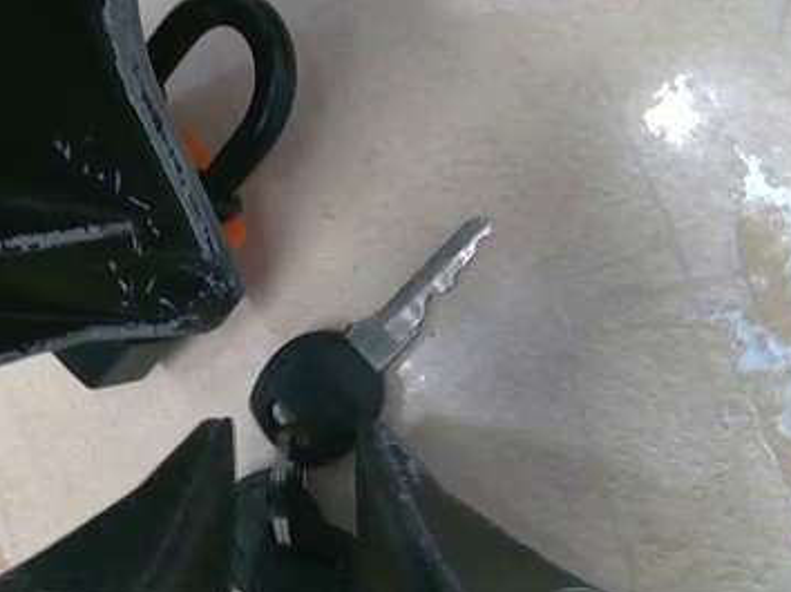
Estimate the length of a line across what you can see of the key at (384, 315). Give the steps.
True size: about 4.7 cm
Endpoints: (293, 424), (463, 223)
Size in the image = sqrt((463 - 293)^2 + (424 - 223)^2) = 263 px
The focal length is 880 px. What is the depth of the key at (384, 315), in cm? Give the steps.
Distance from the camera = focal length * true size / size in the image = 880 * 4.7 / 263 = 15.7 cm
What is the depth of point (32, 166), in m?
0.11
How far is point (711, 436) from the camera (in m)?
0.13
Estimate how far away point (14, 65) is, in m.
0.09
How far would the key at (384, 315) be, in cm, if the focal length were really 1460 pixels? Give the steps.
Distance from the camera = focal length * true size / size in the image = 1460 * 4.7 / 263 = 26.1 cm
